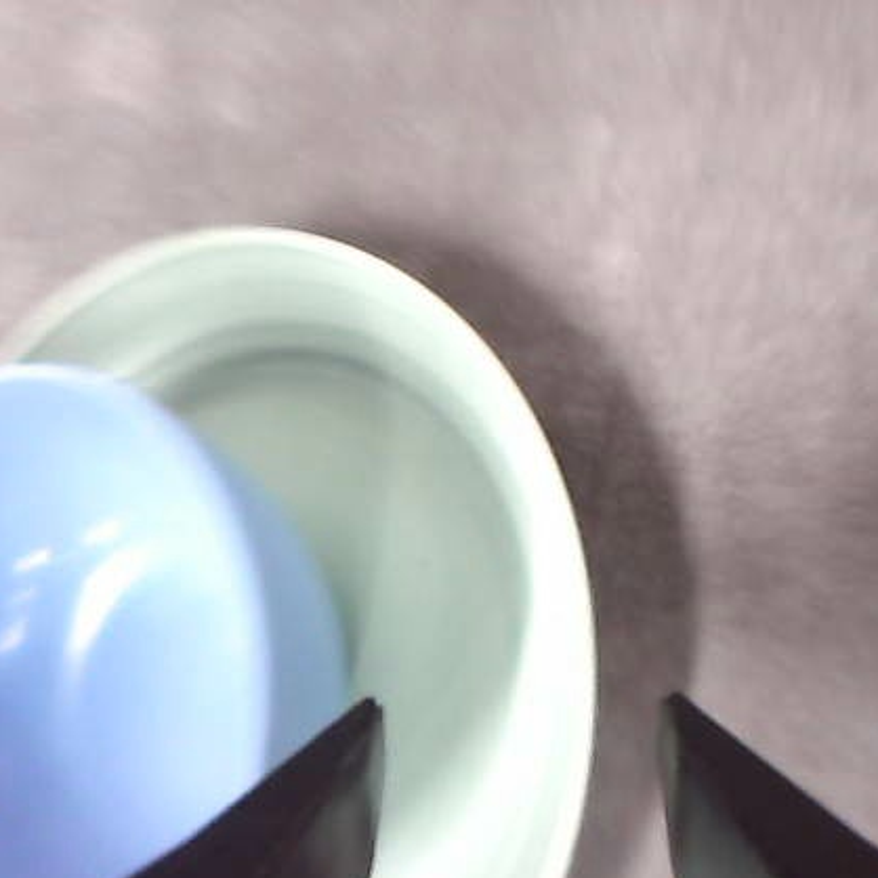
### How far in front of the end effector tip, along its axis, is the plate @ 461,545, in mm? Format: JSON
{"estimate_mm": 78}

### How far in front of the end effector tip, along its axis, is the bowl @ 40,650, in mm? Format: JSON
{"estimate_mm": 98}

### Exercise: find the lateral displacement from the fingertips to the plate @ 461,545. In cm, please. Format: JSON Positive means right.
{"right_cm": -1.3}

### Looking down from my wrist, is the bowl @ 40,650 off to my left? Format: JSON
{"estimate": true}

